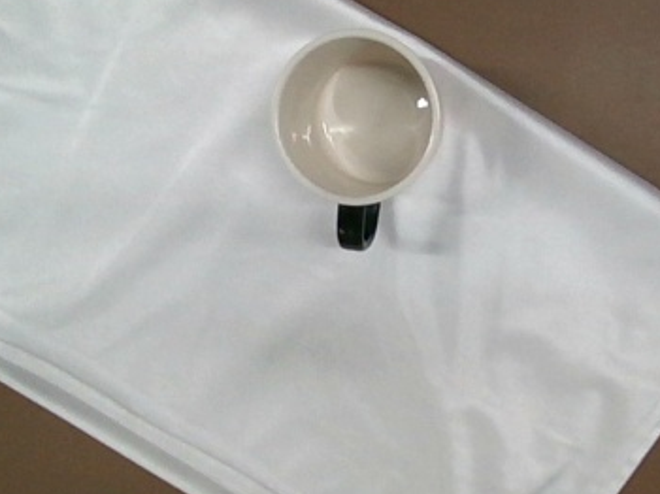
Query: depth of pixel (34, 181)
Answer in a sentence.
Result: That's 543 mm.
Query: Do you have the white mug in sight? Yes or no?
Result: Yes.
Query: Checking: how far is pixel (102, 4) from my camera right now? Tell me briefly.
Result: Close to 513 mm.
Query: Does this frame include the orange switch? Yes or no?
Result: No.
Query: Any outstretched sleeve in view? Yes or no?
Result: No.
